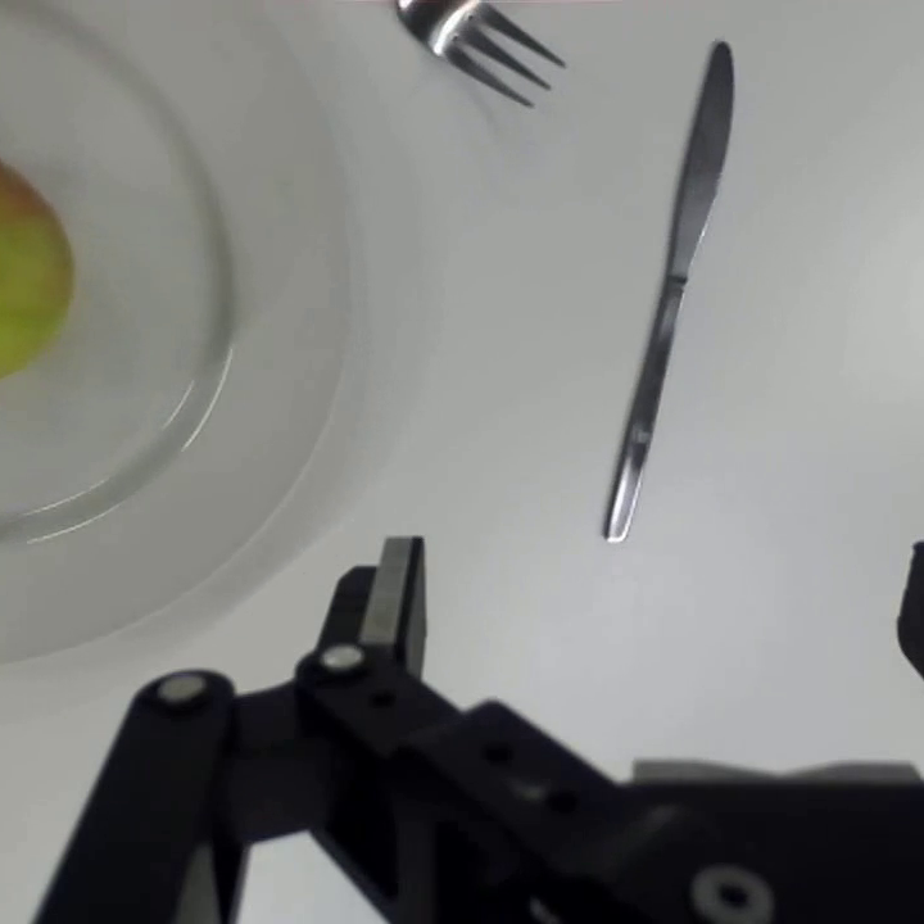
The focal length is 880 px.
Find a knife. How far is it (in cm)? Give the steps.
Pixel: (673, 294)
Endpoints: (610, 540), (730, 49)
Span in the image = √((730 - 610)² + (540 - 49)²) = 505 px
Physical span ≈ 20.8 cm
Distance = focal length · physical span / span in the image = 880 · 20.8 / 505 = 36.2 cm
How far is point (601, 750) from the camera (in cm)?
42.8
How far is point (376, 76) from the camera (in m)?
0.307
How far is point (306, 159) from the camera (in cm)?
28.4
